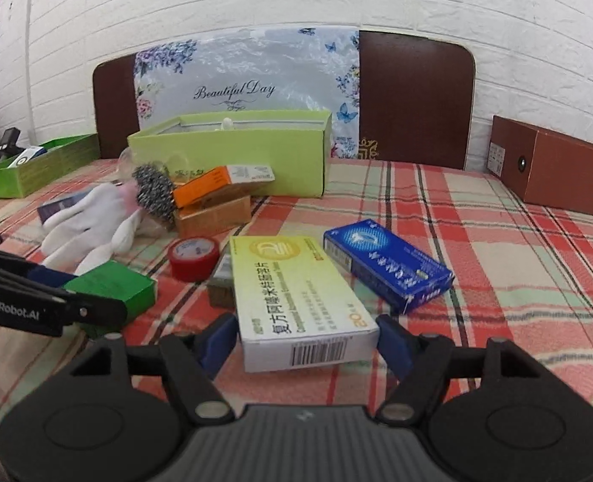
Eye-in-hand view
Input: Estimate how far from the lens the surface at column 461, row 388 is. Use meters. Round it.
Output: approximately 0.14 meters
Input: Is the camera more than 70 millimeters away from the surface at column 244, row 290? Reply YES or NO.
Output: YES
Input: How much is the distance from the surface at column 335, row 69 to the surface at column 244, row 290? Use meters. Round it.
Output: approximately 0.48 meters
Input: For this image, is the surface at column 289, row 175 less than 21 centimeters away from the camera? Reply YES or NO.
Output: NO
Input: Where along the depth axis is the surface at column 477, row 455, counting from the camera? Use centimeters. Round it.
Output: approximately 4 centimeters
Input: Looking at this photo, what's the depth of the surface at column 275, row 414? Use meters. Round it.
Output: approximately 0.06 meters
